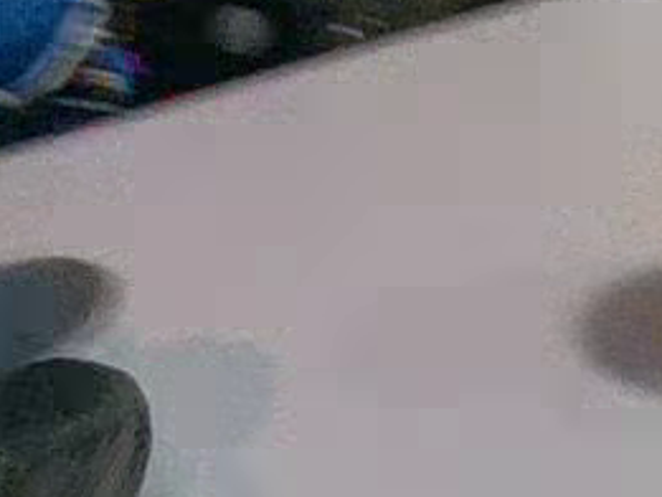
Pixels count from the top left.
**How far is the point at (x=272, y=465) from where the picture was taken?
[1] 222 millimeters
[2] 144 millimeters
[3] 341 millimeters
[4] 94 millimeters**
[3] 341 millimeters

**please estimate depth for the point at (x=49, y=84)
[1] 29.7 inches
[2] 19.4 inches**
[1] 29.7 inches

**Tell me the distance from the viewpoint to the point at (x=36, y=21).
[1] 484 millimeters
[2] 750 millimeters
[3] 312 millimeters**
[2] 750 millimeters

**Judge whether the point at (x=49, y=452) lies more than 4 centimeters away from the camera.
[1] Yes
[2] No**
[1] Yes

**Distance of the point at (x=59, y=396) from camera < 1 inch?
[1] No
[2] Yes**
[1] No

